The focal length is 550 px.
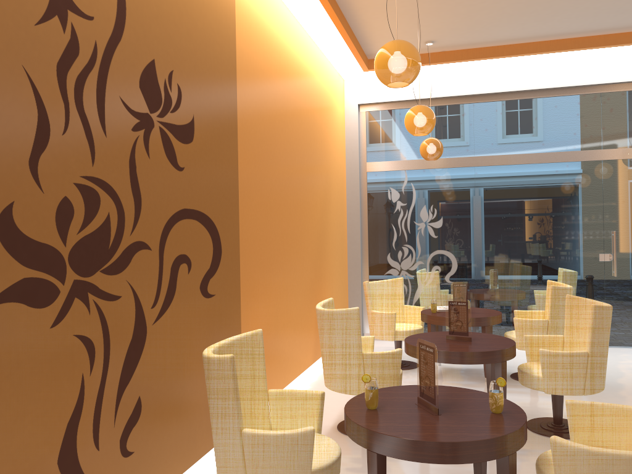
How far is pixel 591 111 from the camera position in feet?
24.1

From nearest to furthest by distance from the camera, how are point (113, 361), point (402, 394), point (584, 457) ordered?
point (584, 457) < point (113, 361) < point (402, 394)

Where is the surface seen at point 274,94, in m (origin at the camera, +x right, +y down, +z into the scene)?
(-0.38, -1.33, 5.13)

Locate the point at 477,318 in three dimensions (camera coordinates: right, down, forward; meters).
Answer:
(1.67, 0.84, 5.66)

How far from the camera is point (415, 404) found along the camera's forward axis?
2.77 meters

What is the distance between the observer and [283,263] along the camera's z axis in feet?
17.3

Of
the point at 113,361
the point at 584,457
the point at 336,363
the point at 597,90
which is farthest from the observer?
the point at 597,90

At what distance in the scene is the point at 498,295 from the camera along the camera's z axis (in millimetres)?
7658

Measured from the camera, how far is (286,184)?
213 inches

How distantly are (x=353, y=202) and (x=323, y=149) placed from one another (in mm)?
1473

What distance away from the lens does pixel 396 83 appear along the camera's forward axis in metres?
3.62

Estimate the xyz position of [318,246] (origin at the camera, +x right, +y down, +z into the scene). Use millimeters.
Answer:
(26, 114, 6534)

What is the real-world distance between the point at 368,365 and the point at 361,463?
0.68 m

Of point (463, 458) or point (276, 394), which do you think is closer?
point (463, 458)

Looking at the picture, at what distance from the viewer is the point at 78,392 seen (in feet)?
8.12

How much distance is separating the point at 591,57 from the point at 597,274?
2897mm

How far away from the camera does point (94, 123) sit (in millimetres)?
2617

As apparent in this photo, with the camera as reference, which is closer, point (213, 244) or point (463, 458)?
point (463, 458)

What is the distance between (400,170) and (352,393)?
4565mm

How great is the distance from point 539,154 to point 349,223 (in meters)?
2.81

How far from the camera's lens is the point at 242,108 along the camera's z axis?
4367 millimetres

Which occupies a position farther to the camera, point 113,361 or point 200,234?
point 200,234

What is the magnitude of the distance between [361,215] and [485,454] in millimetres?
6003
